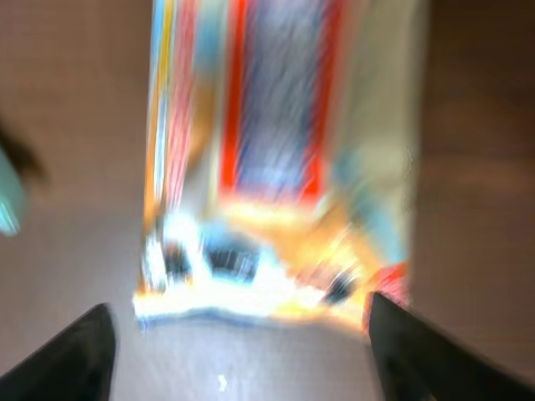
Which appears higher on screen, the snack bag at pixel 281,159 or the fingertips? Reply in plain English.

In the shot, the snack bag at pixel 281,159 appears higher than the fingertips.

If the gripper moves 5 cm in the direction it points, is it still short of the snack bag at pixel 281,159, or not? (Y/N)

Y

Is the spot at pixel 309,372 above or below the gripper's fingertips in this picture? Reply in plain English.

In the picture, the spot at pixel 309,372 is below the gripper's fingertips.

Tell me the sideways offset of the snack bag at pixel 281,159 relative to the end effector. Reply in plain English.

Taken left-right from the claw, the snack bag at pixel 281,159 is located 2.4 cm to the right.

